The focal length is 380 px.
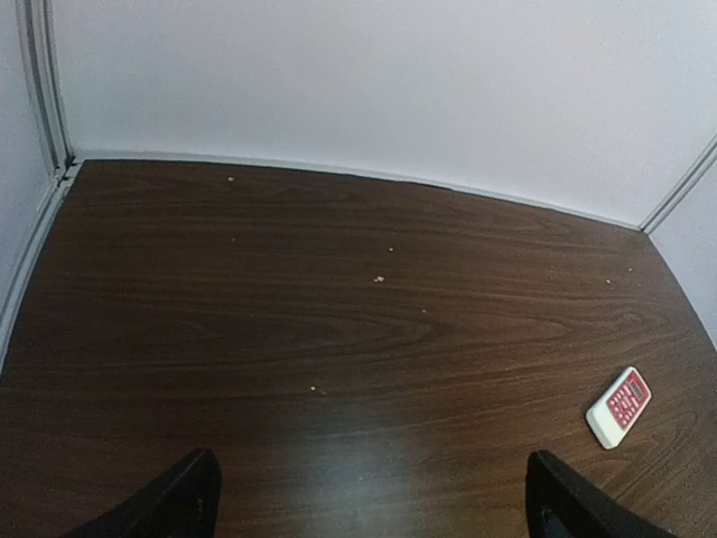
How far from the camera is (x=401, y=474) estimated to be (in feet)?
0.887

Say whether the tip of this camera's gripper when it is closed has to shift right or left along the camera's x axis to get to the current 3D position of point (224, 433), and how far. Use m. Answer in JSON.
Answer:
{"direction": "left", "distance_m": 0.107}

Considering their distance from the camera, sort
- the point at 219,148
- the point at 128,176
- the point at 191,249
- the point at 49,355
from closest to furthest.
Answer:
the point at 49,355
the point at 191,249
the point at 128,176
the point at 219,148

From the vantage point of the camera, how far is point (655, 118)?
0.519m

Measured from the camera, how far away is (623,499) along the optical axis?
0.299m

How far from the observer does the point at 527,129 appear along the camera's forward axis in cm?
51.2

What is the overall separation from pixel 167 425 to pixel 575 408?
398 millimetres

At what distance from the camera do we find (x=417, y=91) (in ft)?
1.435

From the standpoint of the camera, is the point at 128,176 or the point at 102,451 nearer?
the point at 102,451

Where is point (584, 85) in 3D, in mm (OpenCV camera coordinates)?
(327, -294, 456)

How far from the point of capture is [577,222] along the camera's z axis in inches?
24.70

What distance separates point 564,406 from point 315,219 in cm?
34.5

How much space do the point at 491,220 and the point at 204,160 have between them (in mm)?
404

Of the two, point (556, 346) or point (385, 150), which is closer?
point (556, 346)

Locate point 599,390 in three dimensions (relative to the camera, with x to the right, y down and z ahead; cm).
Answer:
(28.1, 13.3, 38.6)

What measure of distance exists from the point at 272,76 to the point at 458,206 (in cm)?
30.5

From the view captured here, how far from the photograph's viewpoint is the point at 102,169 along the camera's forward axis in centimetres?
36.8

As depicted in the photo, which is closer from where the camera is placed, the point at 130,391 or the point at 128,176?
the point at 130,391

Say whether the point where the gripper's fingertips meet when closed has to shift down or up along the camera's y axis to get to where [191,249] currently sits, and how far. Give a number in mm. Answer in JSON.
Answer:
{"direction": "up", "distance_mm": 83}

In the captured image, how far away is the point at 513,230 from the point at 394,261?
226 millimetres

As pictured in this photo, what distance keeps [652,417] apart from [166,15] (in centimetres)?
76.0

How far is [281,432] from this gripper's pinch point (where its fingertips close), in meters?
0.194

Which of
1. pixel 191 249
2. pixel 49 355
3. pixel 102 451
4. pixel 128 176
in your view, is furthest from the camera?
pixel 128 176

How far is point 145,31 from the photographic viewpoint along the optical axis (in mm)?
299

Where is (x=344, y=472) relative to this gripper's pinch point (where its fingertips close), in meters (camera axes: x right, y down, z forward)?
(-0.019, 0.091, 0.167)

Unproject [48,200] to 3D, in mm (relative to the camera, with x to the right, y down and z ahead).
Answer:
(-364, -92, 319)

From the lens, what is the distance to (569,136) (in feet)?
1.748
